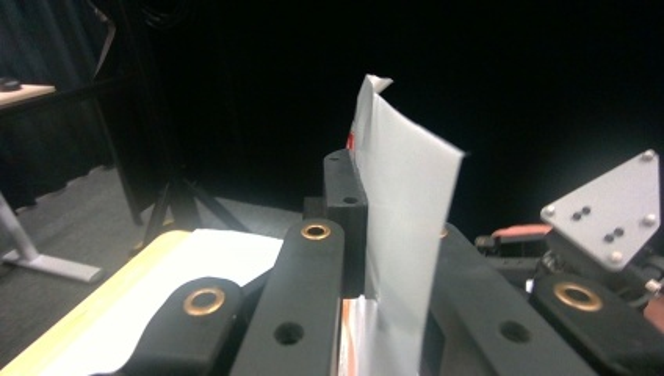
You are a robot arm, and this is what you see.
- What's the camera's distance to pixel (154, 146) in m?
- 1.28 m
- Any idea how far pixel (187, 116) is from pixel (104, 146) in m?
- 1.33 m
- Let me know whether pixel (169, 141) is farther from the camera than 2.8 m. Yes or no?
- no
